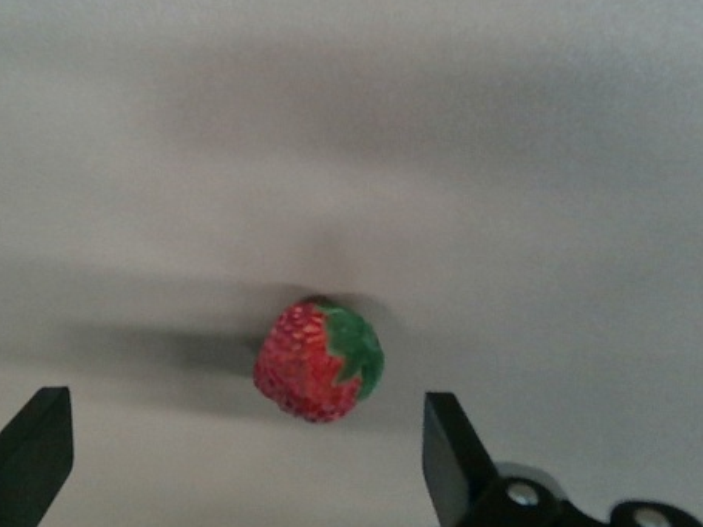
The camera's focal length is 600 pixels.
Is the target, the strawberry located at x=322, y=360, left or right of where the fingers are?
right
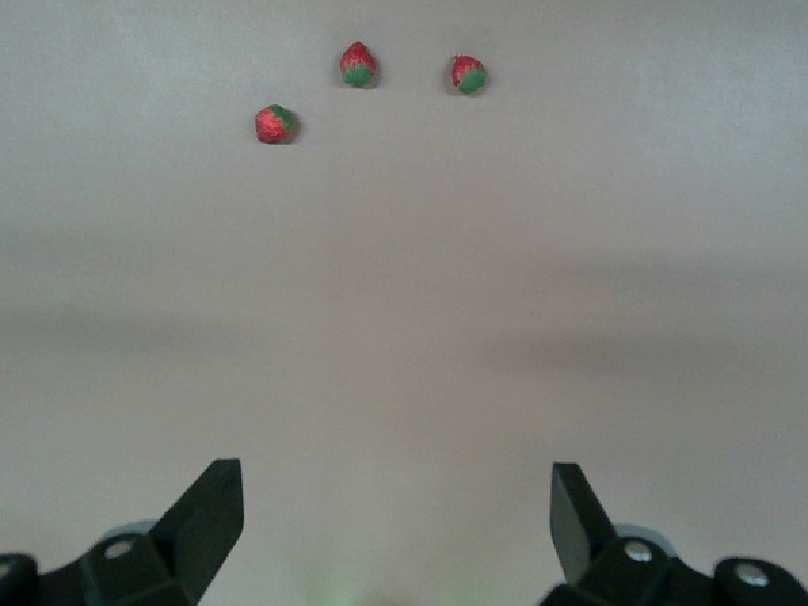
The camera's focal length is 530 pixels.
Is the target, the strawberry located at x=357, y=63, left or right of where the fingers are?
left
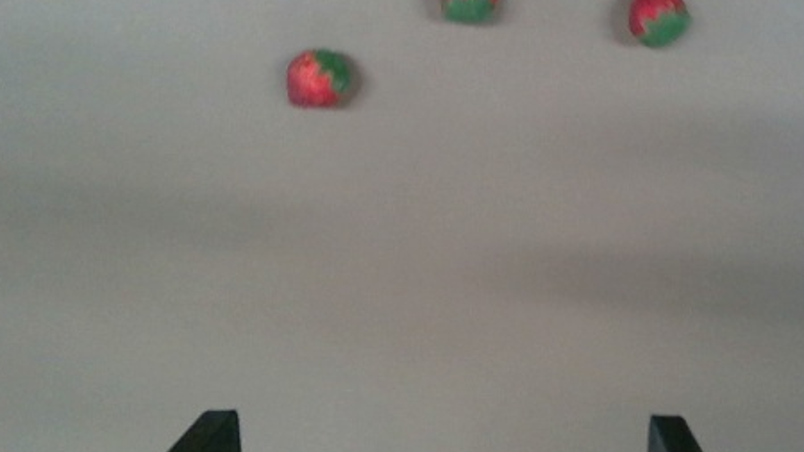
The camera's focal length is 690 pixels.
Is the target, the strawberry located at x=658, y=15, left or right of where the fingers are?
right
